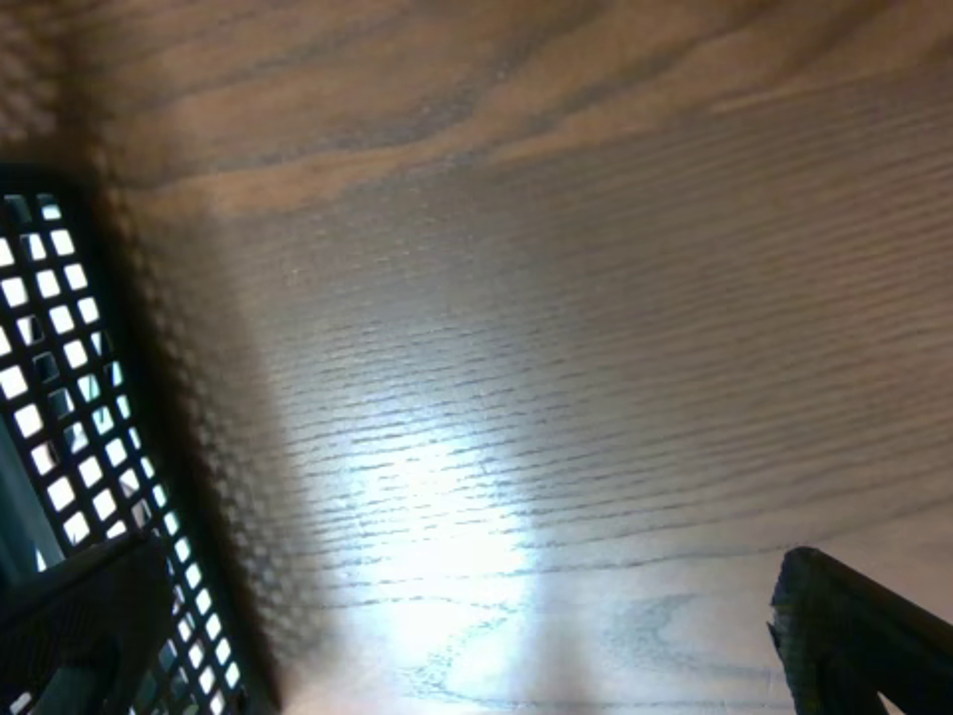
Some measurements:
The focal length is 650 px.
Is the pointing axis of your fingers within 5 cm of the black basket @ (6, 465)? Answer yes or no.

no

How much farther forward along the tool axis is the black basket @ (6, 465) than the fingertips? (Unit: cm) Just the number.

7.5

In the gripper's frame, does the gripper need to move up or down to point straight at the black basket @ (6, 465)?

down

